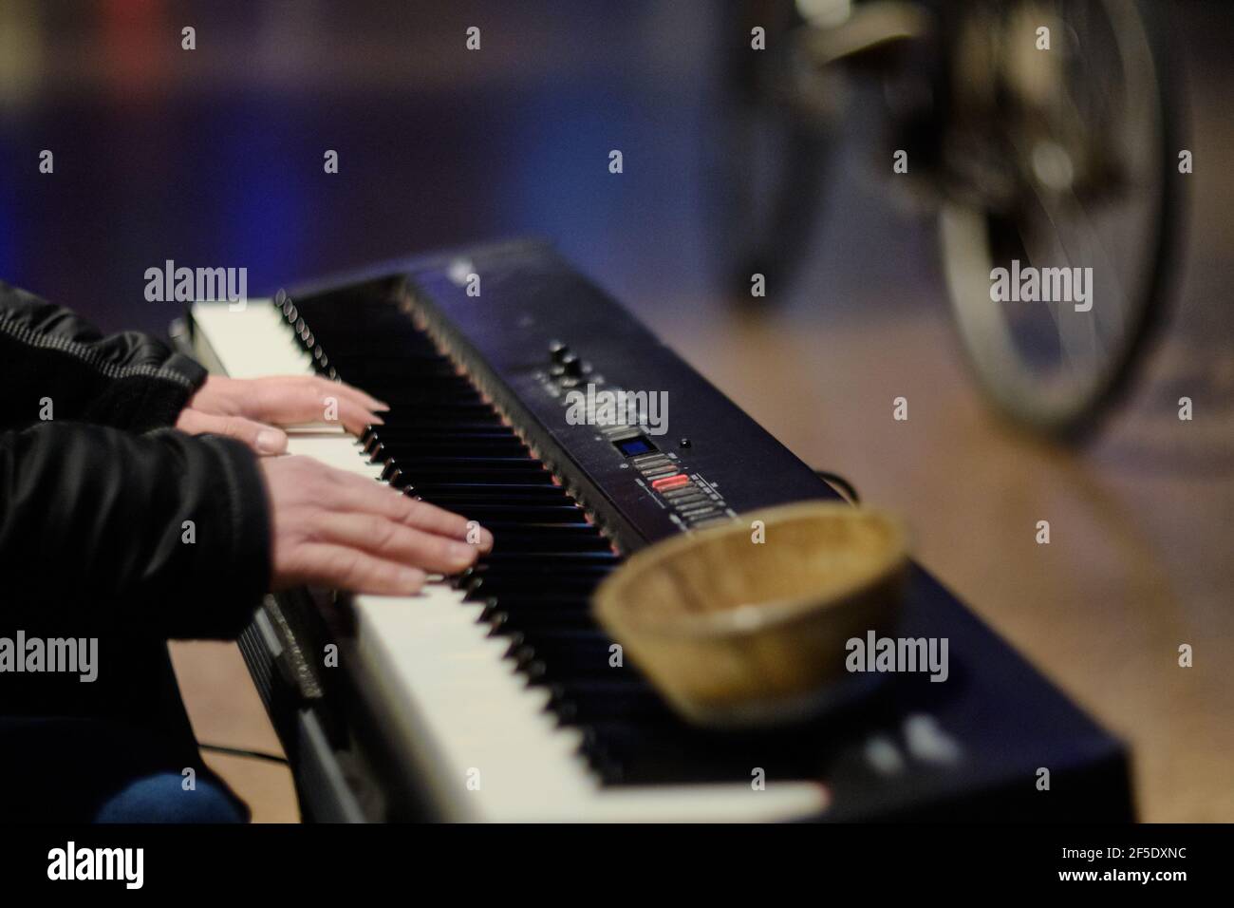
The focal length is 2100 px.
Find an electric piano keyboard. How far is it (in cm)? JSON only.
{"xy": [560, 531], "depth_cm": 164.9}
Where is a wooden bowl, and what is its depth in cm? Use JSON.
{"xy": [757, 611], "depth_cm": 133.6}
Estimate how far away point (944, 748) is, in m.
1.35
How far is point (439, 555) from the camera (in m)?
1.58
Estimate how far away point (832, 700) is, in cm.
137.5
